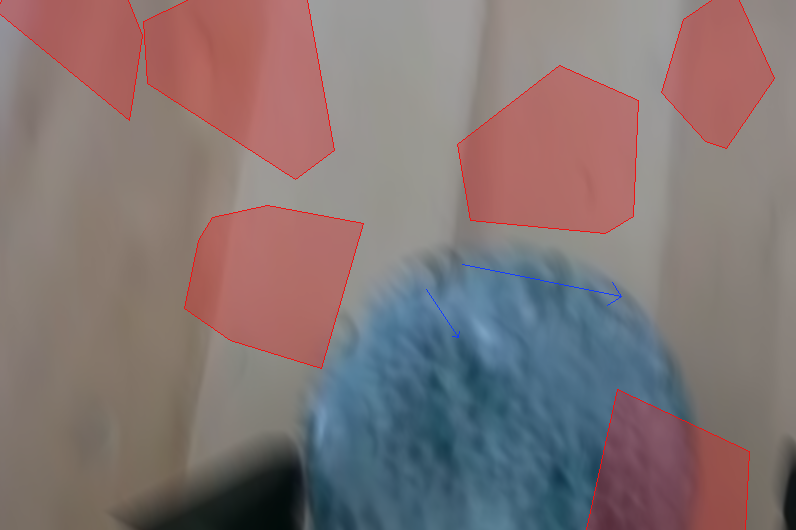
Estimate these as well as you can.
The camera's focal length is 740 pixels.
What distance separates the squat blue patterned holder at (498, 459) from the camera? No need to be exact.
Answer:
10 cm
